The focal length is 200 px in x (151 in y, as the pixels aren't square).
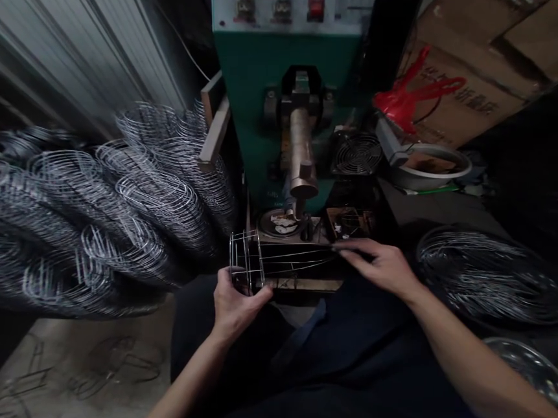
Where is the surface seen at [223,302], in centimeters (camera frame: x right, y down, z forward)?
(-8.5, 19.2, 30.7)

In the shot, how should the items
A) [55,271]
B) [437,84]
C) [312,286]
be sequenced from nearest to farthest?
[437,84] < [55,271] < [312,286]

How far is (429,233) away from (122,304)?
1079 millimetres

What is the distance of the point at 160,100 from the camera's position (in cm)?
107.8

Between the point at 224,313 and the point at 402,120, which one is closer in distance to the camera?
the point at 224,313

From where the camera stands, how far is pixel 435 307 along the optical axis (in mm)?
263

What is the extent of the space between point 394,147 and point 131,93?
1.358 m

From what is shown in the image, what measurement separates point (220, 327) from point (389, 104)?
75.0 cm

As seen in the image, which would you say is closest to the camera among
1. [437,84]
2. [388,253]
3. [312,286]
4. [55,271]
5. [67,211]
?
[388,253]

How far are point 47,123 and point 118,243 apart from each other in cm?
125.5

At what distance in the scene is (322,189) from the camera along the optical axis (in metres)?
0.850

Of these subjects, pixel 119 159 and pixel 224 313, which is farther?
pixel 119 159

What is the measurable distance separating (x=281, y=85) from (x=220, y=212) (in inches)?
22.12

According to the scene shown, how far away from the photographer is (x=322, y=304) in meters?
0.788

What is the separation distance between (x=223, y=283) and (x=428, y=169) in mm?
874

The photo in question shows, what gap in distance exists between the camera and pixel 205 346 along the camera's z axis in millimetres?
283

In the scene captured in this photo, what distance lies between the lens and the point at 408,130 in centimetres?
56.1

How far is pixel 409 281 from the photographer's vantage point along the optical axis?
28.1 cm

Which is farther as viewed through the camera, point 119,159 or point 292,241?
point 292,241

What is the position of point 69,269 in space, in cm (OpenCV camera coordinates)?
(-66.3, 25.3, 64.5)

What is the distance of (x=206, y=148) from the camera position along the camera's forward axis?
1.394ft

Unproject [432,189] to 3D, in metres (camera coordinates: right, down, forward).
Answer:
(0.668, -0.109, 0.876)

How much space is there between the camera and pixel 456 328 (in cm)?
25.4
